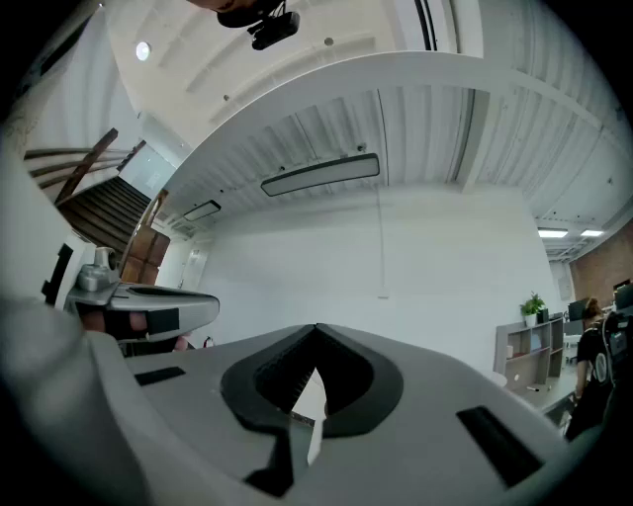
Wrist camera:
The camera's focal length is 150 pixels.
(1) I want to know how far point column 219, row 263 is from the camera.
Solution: 2.33 meters
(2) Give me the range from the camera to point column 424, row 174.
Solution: 1.42 meters
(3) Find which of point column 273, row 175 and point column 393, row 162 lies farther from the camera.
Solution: Point column 273, row 175
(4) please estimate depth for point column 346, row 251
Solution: 1.53 meters
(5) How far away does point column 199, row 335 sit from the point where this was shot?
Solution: 1.81 meters
